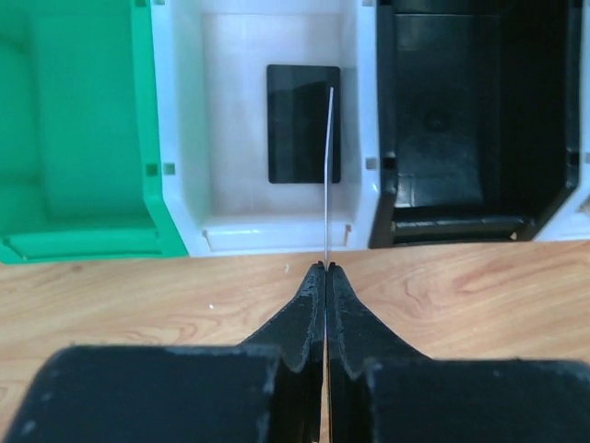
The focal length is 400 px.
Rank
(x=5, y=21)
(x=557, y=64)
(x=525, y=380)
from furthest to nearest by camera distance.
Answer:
(x=5, y=21)
(x=557, y=64)
(x=525, y=380)

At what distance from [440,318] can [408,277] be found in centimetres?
4.3

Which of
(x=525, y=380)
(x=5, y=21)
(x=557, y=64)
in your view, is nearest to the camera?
(x=525, y=380)

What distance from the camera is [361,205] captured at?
232mm

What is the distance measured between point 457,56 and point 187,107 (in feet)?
0.646

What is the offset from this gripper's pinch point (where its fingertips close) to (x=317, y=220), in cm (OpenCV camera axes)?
(0.3, -2.0, 11.6)

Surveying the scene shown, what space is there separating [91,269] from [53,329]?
56 millimetres

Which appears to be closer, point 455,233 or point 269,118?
point 455,233

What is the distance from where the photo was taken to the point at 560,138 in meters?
0.224

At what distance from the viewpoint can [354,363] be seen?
0.065 m

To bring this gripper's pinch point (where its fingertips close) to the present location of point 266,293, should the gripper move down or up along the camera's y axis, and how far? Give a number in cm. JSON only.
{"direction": "down", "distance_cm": 3.7}

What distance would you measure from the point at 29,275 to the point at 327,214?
8.93 inches

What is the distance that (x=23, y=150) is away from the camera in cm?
28.6

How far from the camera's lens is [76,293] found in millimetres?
311

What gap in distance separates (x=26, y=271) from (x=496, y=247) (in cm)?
35.8

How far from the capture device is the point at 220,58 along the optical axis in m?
0.290

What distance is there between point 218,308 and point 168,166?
0.131 m

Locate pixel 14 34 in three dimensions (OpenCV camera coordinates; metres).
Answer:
(-0.184, -0.123, 0.279)

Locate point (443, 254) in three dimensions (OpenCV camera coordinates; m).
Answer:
(0.117, 0.026, 0.303)

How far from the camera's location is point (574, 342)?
0.308 m

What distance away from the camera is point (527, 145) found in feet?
0.847

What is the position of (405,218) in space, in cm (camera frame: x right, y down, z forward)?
(7.4, -0.2, 26.2)

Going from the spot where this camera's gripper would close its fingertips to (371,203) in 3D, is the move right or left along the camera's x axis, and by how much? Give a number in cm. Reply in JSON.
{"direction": "right", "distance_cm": 3.2}

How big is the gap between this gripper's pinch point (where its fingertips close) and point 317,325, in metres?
0.061

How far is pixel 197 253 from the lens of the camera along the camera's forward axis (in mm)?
268

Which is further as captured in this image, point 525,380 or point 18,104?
point 18,104

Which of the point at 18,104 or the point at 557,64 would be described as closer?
the point at 557,64
